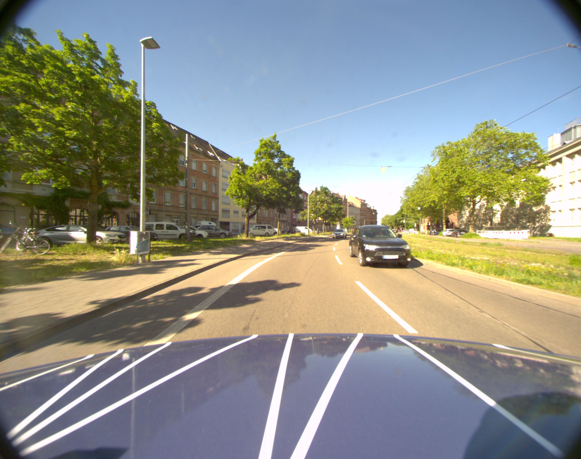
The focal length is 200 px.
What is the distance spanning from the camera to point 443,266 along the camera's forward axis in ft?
26.0

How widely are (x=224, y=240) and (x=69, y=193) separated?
16175 millimetres

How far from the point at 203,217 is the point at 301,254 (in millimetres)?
29851

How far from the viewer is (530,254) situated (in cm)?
1083

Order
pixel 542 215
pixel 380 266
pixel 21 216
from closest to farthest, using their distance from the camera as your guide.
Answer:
pixel 380 266, pixel 21 216, pixel 542 215

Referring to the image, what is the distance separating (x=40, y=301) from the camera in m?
4.37

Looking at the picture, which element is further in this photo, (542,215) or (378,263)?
(542,215)

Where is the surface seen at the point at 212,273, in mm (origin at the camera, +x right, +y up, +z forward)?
(-3015, -1577, 7769)

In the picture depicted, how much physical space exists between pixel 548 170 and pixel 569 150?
451 centimetres

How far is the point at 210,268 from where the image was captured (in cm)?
826

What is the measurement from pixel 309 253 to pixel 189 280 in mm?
8301

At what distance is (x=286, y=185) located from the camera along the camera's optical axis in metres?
26.7

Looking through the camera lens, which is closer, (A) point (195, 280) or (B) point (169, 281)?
(B) point (169, 281)

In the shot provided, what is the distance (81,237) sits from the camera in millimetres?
12876

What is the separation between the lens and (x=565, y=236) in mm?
24876

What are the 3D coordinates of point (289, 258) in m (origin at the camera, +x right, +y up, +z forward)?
(-0.14, -1.53, 11.62)

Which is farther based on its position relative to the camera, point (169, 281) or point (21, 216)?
point (21, 216)

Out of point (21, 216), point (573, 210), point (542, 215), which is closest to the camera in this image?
point (21, 216)

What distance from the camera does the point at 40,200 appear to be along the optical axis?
1932 cm

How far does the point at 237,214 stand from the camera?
4612 centimetres

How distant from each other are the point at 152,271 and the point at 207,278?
2208 mm

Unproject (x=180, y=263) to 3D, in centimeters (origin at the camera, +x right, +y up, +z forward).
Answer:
(-489, -137, 900)

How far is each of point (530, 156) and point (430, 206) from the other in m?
25.1
